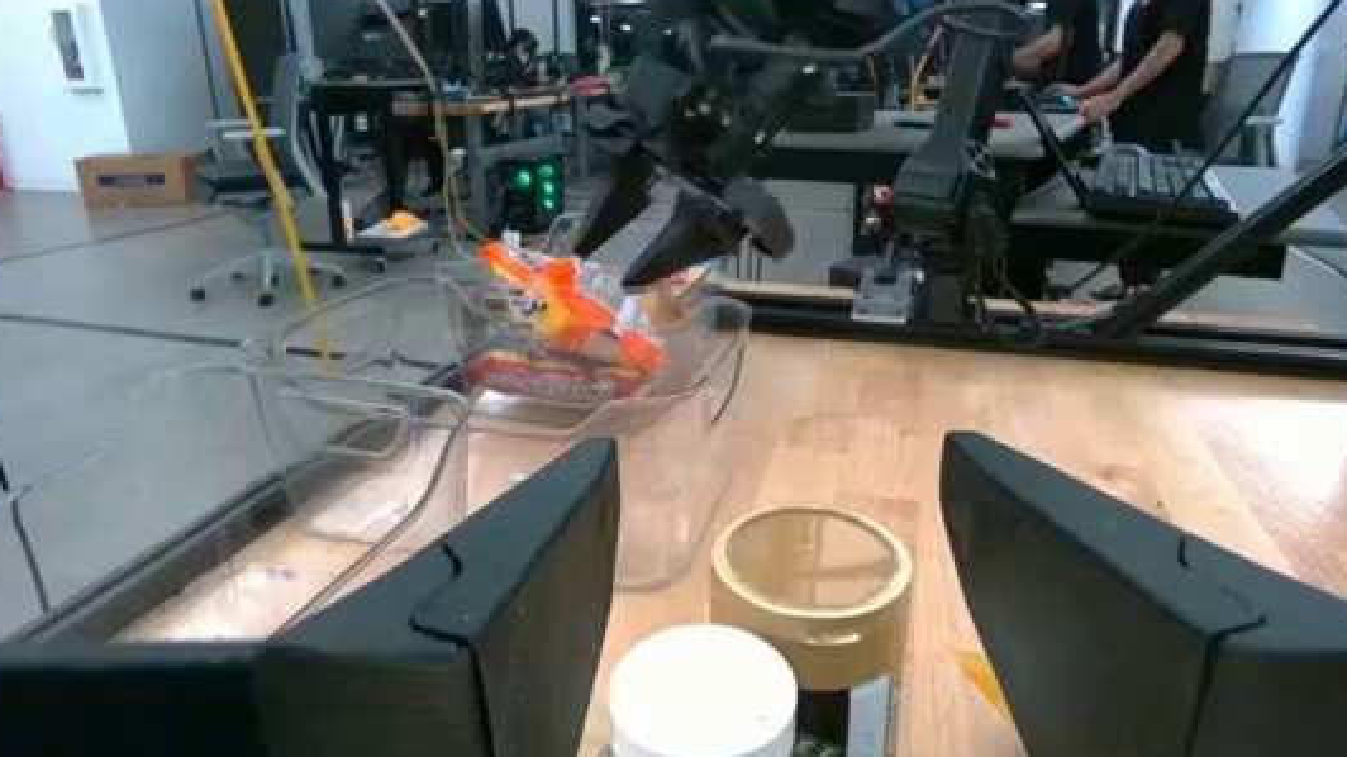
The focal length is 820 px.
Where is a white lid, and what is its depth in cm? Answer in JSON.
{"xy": [705, 689], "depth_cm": 19.0}
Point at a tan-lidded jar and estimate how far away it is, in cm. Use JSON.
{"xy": [811, 563], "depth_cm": 25.1}
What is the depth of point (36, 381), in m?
2.94
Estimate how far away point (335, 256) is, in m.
4.16
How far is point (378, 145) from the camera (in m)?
4.00
